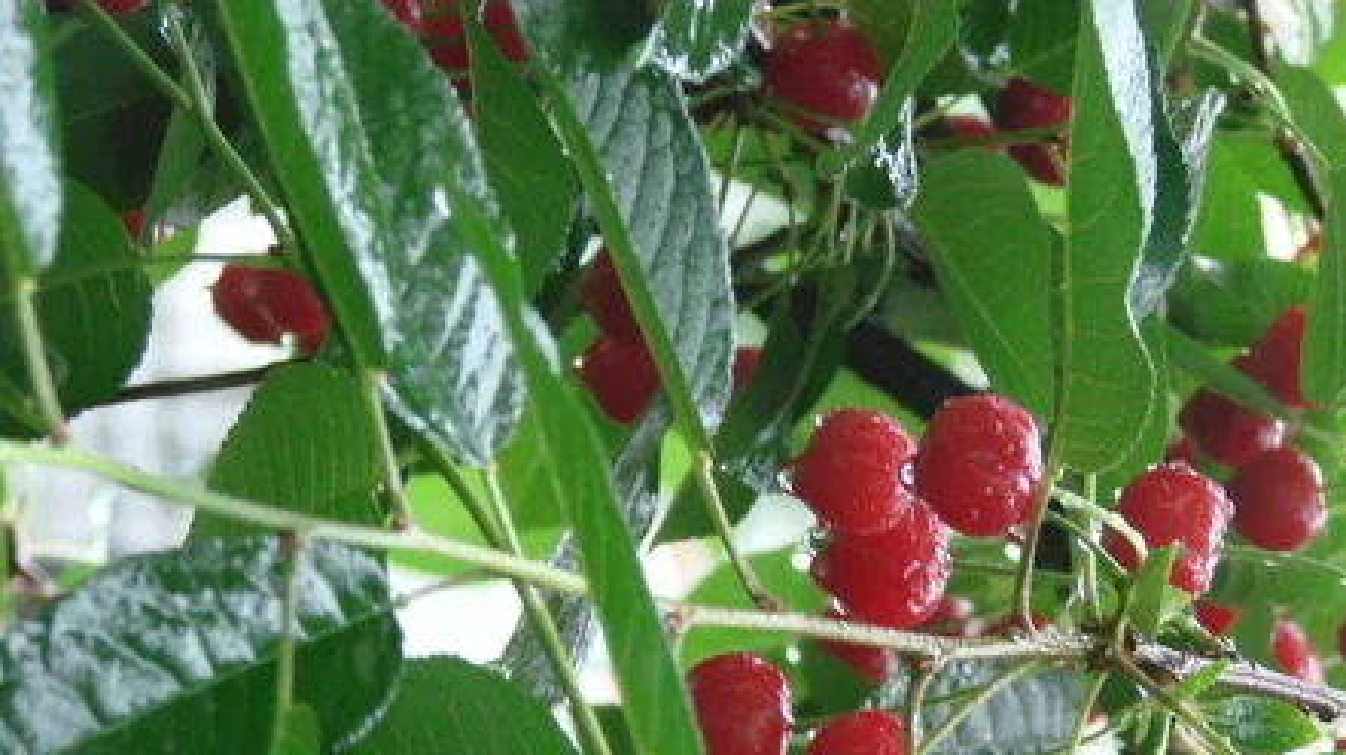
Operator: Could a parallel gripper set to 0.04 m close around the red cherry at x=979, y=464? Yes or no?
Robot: yes
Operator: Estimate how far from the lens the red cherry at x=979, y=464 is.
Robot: Depth: 0.462 m.
